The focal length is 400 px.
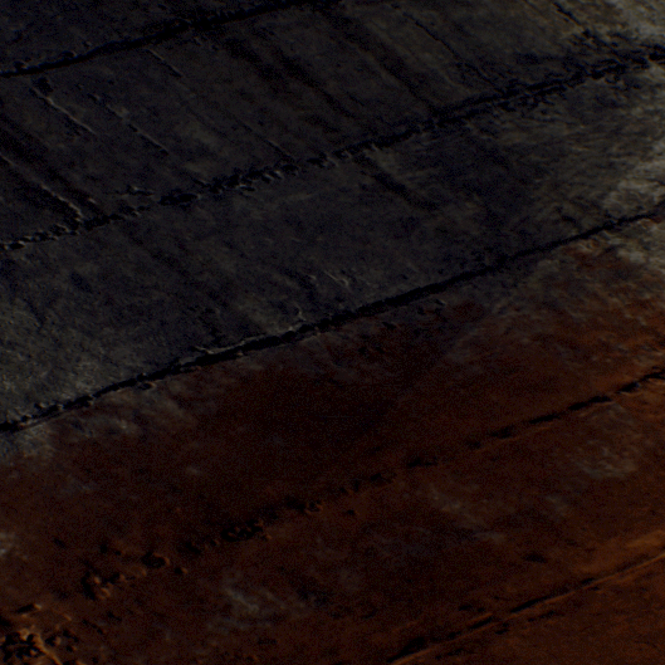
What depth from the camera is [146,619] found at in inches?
23.4

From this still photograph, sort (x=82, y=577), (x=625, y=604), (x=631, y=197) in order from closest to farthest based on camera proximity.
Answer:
(x=82, y=577)
(x=625, y=604)
(x=631, y=197)

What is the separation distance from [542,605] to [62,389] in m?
0.85

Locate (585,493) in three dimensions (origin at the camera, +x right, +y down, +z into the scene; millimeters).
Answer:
(423, 271, 662)

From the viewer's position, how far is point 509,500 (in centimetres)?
65

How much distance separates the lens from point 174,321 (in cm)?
65

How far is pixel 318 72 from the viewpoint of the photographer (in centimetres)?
72

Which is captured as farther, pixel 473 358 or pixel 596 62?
pixel 596 62

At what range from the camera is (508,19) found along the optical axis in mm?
756

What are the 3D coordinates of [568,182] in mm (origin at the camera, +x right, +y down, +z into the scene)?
(420, -264, 730)

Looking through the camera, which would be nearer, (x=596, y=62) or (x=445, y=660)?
(x=445, y=660)

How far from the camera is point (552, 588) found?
25.1 inches

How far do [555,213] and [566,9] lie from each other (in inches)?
15.1

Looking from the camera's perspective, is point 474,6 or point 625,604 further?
point 474,6

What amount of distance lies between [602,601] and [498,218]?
66cm

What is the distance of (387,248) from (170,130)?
415 mm

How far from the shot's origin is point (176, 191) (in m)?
0.68

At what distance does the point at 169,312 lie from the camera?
656mm

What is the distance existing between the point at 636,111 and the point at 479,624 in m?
0.94

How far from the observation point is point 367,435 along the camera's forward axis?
65cm

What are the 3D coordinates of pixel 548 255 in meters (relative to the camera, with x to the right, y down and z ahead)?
(0.38, -0.13, 0.71)

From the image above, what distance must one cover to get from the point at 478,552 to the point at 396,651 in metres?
0.20

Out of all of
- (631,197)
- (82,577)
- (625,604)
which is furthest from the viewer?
(631,197)
